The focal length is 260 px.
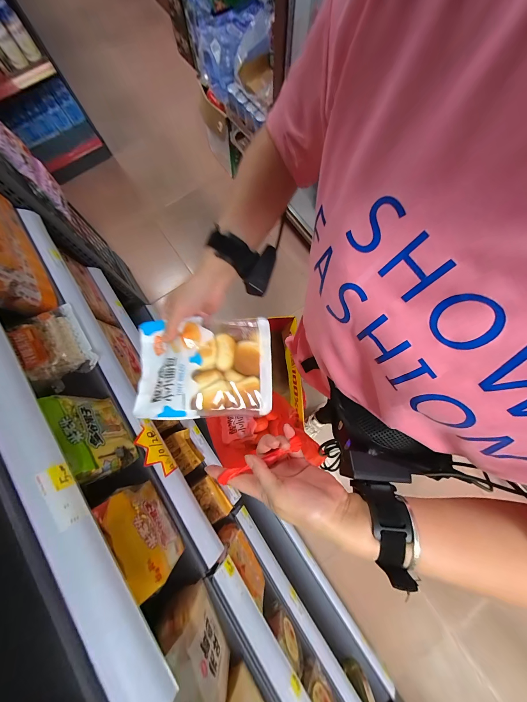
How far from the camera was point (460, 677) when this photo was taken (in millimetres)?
1142

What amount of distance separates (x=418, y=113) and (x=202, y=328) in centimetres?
29.7

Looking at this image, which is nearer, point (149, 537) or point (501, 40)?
point (501, 40)

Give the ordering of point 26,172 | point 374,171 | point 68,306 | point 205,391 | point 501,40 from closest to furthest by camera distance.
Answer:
1. point 501,40
2. point 374,171
3. point 205,391
4. point 68,306
5. point 26,172

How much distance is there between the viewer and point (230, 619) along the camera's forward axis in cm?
42.6

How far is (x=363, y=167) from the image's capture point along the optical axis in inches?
6.55

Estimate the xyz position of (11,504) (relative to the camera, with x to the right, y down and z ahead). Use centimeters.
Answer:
(-23.2, 14.1, 23.7)

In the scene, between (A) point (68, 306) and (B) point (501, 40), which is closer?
(B) point (501, 40)

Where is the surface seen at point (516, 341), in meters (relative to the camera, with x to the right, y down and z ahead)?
(0.141, -0.005, 0.144)

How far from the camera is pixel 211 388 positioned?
1.133 ft

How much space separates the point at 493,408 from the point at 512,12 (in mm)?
191

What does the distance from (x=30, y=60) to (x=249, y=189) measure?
219.5cm

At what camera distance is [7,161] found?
0.699m

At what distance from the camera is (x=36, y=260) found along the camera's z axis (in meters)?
0.569

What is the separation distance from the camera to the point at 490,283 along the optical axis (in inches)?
5.62

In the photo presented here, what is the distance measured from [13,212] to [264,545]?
1029 mm

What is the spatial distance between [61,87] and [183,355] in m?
2.459

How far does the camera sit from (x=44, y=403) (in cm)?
38.0

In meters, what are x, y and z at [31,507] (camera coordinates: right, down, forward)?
(-0.216, 0.146, 0.241)

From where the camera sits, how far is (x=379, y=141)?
15.5cm

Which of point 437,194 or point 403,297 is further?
point 403,297

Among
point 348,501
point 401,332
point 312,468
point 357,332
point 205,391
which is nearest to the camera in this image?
point 401,332

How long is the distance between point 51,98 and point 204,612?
8.786 ft
